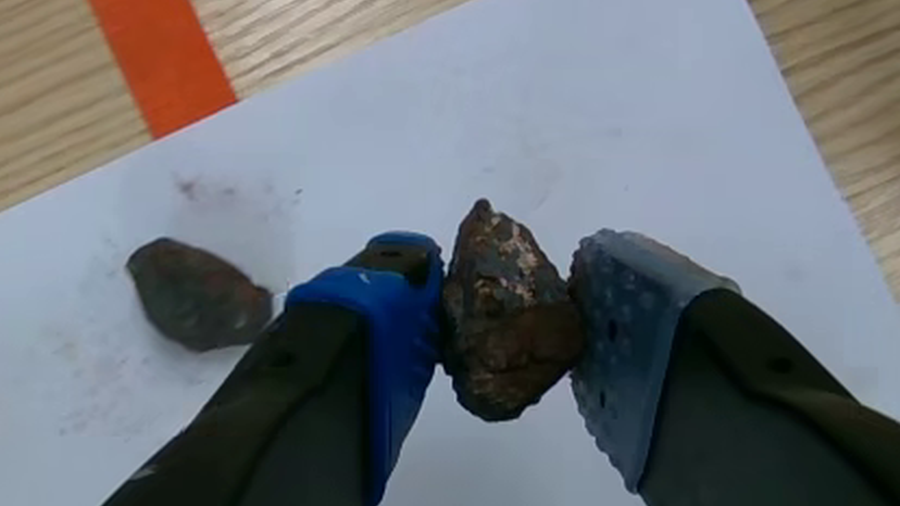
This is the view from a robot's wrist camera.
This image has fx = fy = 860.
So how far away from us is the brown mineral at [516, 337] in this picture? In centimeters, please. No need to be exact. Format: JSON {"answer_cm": 13}
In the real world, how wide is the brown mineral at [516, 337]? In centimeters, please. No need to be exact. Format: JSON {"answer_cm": 2}
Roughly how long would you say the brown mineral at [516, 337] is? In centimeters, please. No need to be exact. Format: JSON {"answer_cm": 3}
